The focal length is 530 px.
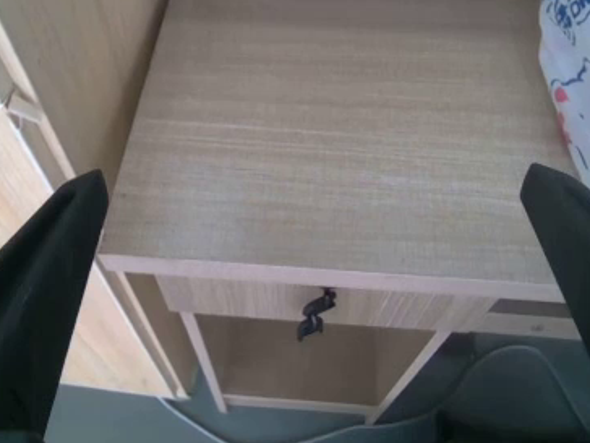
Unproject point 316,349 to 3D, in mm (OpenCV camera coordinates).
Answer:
(33, 217, 921)

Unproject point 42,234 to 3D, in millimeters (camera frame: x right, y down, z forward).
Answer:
(-49, 3, 101)

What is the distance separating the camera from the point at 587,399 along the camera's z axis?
1.018 metres

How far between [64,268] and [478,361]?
3.448ft

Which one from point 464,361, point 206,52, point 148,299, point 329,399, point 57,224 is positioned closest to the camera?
point 57,224

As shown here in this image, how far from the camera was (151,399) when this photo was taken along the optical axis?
97.0cm

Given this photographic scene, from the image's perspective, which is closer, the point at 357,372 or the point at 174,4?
the point at 174,4

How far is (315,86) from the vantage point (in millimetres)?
464

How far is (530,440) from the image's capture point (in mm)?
980

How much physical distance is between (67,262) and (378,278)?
29.5 cm

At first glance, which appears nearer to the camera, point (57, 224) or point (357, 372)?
point (57, 224)

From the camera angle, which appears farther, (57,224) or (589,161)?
(589,161)

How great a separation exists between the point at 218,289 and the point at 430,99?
0.239m

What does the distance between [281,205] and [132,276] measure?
0.218 meters

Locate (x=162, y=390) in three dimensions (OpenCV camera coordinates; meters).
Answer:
(-0.215, 0.271, 0.860)

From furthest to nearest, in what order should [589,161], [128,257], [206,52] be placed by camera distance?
[206,52]
[589,161]
[128,257]

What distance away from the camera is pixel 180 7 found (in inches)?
20.07

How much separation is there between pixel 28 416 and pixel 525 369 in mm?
1093

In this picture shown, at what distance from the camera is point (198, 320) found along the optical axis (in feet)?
1.881

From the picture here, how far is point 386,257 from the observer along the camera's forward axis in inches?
14.96

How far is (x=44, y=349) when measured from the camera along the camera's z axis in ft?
0.302

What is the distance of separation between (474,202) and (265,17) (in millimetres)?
261

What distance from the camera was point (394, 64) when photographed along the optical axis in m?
0.486
